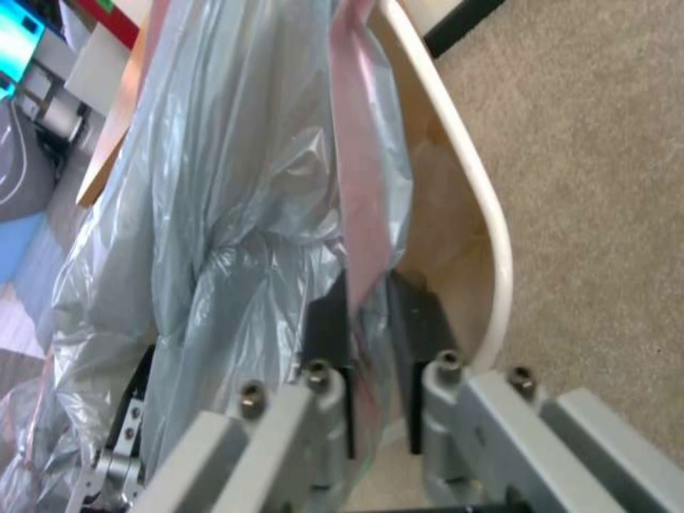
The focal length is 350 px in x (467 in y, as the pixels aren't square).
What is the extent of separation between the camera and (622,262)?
1.426 ft

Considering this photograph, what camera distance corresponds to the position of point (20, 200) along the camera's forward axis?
3.792 m

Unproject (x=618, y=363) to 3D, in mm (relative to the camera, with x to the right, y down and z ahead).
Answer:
(324, 92, 407)

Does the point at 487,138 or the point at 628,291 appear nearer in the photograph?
the point at 628,291

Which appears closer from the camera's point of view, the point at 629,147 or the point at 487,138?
the point at 629,147

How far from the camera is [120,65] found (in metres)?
0.964

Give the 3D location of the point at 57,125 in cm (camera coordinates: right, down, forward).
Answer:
(-343.7, -119.7, 411.9)

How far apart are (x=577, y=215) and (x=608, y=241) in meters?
0.047

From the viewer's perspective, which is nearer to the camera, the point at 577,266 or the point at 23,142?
the point at 577,266

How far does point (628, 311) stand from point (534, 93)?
305mm

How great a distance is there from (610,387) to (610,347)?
3.7 centimetres

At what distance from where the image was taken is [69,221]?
338.7 centimetres

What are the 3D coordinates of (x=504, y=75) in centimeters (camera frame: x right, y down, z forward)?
(29.1, -25.1, 63.0)

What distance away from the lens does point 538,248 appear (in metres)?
0.503

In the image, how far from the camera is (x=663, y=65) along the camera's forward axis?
47.3 cm

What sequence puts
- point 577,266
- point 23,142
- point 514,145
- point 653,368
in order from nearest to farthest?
point 653,368 → point 577,266 → point 514,145 → point 23,142

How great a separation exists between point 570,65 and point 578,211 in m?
0.200

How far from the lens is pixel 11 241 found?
3.829 meters

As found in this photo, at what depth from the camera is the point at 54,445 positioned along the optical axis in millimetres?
1030

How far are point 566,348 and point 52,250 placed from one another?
4443 mm

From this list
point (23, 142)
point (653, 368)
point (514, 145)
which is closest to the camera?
point (653, 368)

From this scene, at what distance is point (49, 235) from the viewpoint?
374.8 centimetres

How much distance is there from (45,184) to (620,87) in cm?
511.3
